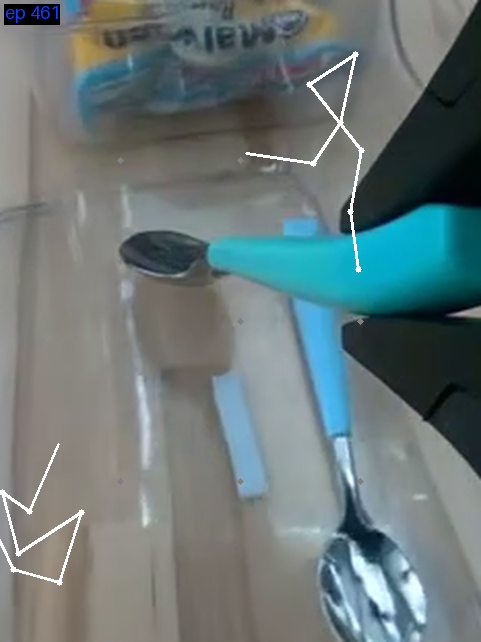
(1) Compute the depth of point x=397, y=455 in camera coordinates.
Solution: approximately 21.9cm
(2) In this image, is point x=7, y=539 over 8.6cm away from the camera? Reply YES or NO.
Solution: YES
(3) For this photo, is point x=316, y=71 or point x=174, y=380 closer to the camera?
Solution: point x=174, y=380
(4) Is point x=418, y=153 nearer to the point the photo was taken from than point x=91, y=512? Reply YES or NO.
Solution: YES
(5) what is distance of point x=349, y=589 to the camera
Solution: approximately 18.2cm
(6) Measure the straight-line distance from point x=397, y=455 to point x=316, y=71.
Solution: approximately 16.4cm
